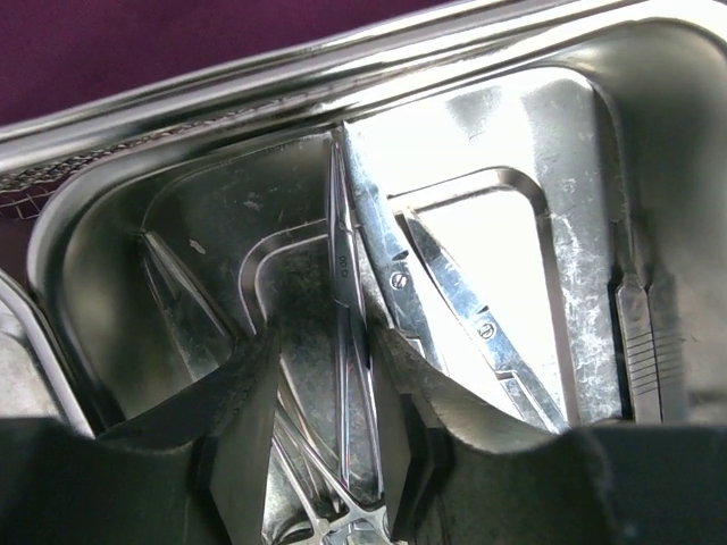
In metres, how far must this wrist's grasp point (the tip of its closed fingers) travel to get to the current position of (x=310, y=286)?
0.02

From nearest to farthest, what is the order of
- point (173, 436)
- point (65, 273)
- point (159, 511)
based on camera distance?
point (159, 511), point (173, 436), point (65, 273)

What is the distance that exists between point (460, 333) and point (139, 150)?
0.11 m

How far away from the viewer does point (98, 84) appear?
13.0 cm

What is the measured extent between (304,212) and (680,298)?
0.12 meters

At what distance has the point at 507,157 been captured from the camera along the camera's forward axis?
0.15m

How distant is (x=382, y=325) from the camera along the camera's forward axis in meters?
0.14

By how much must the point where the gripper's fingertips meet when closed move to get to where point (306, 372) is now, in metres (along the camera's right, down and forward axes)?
(-0.009, 0.012, 0.009)

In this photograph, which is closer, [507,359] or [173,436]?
[173,436]

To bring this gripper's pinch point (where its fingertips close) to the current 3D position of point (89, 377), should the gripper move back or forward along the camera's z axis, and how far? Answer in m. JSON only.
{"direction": "back", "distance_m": 0.041}

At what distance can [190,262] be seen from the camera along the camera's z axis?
0.14m

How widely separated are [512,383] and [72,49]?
0.549 feet

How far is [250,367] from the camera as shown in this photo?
103mm

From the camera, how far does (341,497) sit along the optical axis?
170 millimetres

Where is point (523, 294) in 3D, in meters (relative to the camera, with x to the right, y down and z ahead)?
(0.051, 0.007, 0.161)

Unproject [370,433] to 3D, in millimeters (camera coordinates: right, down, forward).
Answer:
(2, 54, 165)

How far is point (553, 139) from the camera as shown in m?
0.15

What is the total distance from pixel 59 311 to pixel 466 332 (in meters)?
0.12

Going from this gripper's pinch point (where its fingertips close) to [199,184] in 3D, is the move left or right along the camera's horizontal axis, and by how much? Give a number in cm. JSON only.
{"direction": "left", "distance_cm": 3.7}

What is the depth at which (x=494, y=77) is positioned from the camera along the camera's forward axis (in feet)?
0.46

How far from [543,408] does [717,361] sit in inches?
2.09

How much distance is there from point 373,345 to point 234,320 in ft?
0.14

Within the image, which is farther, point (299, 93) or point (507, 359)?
point (507, 359)

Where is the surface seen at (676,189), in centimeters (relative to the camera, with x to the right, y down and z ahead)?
(8.6, -2.3, 13.8)

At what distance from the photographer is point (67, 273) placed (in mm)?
104

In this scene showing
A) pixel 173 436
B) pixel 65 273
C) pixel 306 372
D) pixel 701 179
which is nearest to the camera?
pixel 173 436

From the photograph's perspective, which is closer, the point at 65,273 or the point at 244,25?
the point at 65,273
